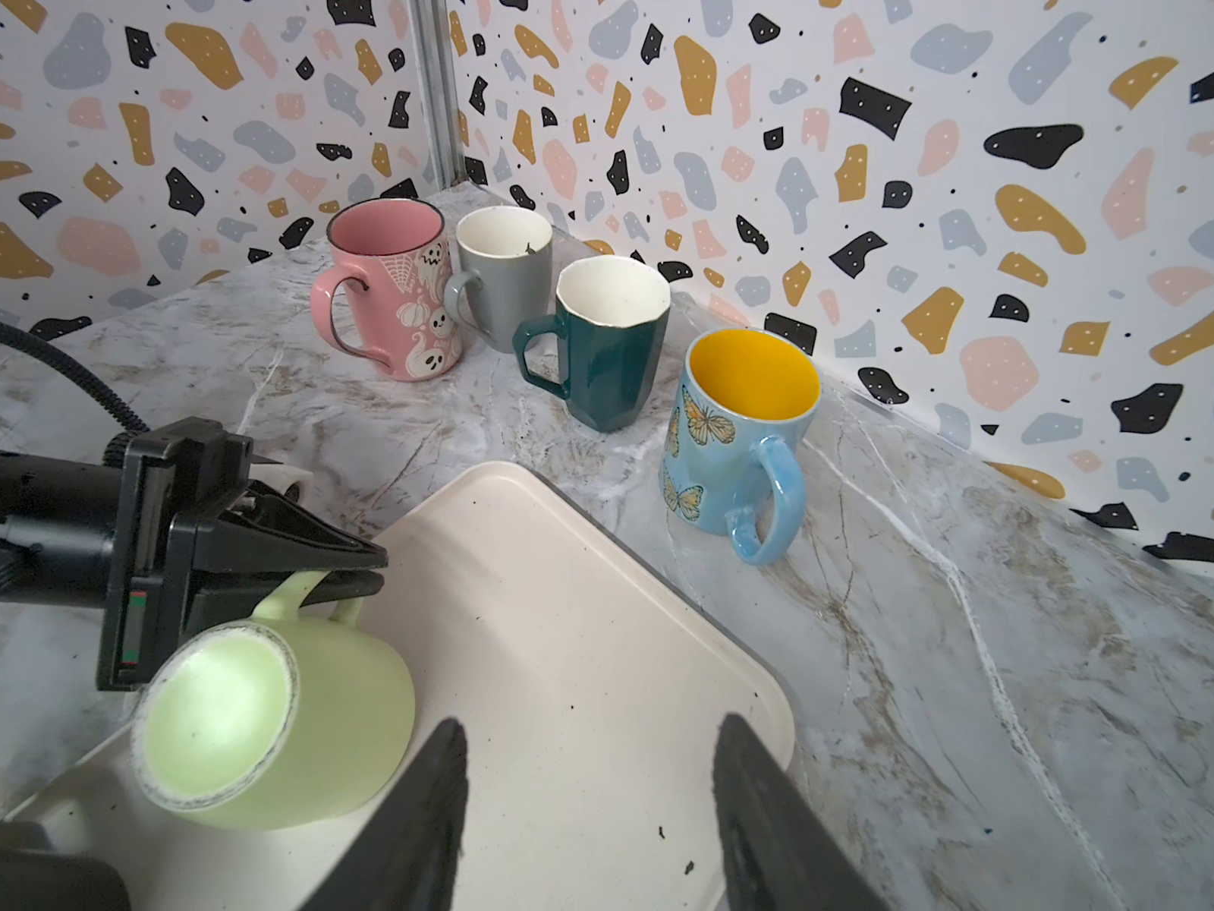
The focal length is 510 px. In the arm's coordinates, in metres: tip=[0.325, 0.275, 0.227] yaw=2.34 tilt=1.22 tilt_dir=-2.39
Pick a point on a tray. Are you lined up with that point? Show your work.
Tray: at (590, 678)
Where the gripper would land if it went straight down: (567, 880)
Gap right in the picture ≈ 0.011 m
Gap up in the picture ≈ 0.089 m
Picture right, in the arm's axes = (cos(yaw), sin(yaw)) = (cos(2.34), sin(2.34)) = (-0.696, 0.718)
Picture up, in the arm's axes = (-sin(yaw), cos(yaw)) = (-0.718, -0.696)
Move = gap right · picture right + gap up · picture up = 0.011 · (-0.696, 0.718) + 0.089 · (-0.718, -0.696) = (-0.072, -0.054) m
Goal = tip + move = (0.325, 0.275) + (-0.072, -0.054) = (0.253, 0.221) m
Distance to move = √((-0.072)² + (-0.054)²) = 0.090 m
Lined up (within 0.02 m)? 0.090 ≥ 0.02, so no
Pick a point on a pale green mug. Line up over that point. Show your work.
Pale green mug: at (277, 710)
Where the gripper would land if it went straight down: (567, 880)
Gap right in the picture ≈ -0.115 m
Gap up in the picture ≈ 0.041 m
Picture right, in the arm's axes = (cos(yaw), sin(yaw)) = (cos(2.34), sin(2.34)) = (-0.696, 0.718)
Picture up, in the arm's axes = (-sin(yaw), cos(yaw)) = (-0.718, -0.696)
Move = gap right · picture right + gap up · picture up = -0.115 · (-0.696, 0.718) + 0.041 · (-0.718, -0.696) = (0.051, -0.111) m
Goal = tip + move = (0.325, 0.275) + (0.051, -0.111) = (0.376, 0.164) m
Distance to move = √(0.051² + (-0.111)²) = 0.122 m
Lined up before moving (within 0.02 m)? 0.122 ≥ 0.02, so no
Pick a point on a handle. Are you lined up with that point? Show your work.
Handle: at (772, 453)
Where the gripper would land if it went straight down: (567, 880)
Gap right in the picture ≈ 0.110 m
Gap up in the picture ≈ 0.168 m
Picture right, in the arm's axes = (cos(yaw), sin(yaw)) = (cos(2.34), sin(2.34)) = (-0.696, 0.718)
Picture up, in the arm's axes = (-sin(yaw), cos(yaw)) = (-0.718, -0.696)
Move = gap right · picture right + gap up · picture up = 0.110 · (-0.696, 0.718) + 0.168 · (-0.718, -0.696) = (-0.197, -0.038) m
Goal = tip + move = (0.325, 0.275) + (-0.197, -0.038) = (0.128, 0.237) m
Distance to move = √((-0.197)² + (-0.038)²) = 0.201 m
Lined up (within 0.02 m)? 0.201 ≥ 0.02, so no
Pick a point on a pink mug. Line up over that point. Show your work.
Pink mug: at (388, 235)
Where the gripper would land if it went straight down: (567, 880)
Gap right in the picture ≈ -0.158 m
Gap up in the picture ≈ 0.380 m
Picture right, in the arm's axes = (cos(yaw), sin(yaw)) = (cos(2.34), sin(2.34)) = (-0.696, 0.718)
Picture up, in the arm's axes = (-sin(yaw), cos(yaw)) = (-0.718, -0.696)
Move = gap right · picture right + gap up · picture up = -0.158 · (-0.696, 0.718) + 0.380 · (-0.718, -0.696) = (-0.163, -0.378) m
Goal = tip + move = (0.325, 0.275) + (-0.163, -0.378) = (0.162, -0.103) m
Distance to move = √((-0.163)² + (-0.378)²) = 0.412 m
Lined up before moving (within 0.02 m)? 0.412 ≥ 0.02, so no
